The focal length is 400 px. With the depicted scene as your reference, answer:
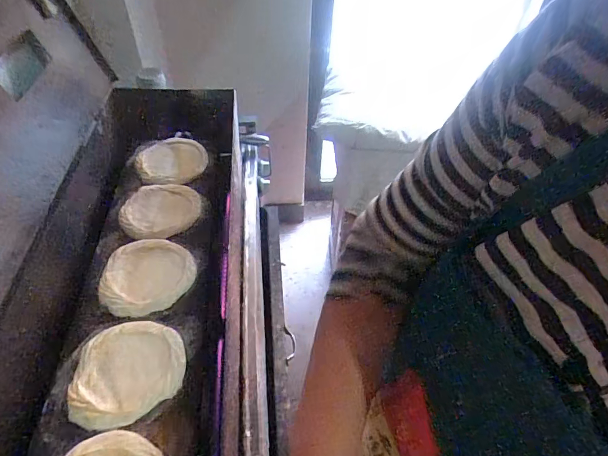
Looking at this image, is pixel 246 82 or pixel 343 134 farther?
pixel 246 82

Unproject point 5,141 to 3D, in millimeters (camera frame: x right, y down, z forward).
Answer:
(-428, -125, 571)

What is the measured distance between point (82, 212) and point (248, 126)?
622 mm

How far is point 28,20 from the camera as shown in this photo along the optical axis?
678 millimetres

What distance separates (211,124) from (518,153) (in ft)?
3.022

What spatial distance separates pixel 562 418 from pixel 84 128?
80.4 centimetres

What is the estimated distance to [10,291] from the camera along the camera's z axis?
51.8 cm

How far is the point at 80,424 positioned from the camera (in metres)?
0.480

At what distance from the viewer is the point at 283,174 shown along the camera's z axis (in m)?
1.786

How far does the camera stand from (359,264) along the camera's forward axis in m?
0.360

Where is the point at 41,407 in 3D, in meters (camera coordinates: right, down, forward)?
(-0.321, 0.220, 0.487)

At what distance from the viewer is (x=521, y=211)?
8.66 inches

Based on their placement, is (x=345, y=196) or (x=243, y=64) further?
(x=243, y=64)

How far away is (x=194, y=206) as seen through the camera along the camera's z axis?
2.480 feet

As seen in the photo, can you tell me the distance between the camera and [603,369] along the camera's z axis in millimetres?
185

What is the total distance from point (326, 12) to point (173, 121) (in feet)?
2.404

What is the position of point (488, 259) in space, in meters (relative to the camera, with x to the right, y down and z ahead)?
(0.111, 0.019, 0.239)

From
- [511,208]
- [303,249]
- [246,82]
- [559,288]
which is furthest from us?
[303,249]

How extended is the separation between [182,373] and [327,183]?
158.3 cm

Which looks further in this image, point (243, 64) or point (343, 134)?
point (243, 64)

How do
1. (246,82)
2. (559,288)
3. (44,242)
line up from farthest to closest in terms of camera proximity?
(246,82) → (44,242) → (559,288)

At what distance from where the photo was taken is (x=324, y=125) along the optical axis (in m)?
1.041

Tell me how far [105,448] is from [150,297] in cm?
20.9
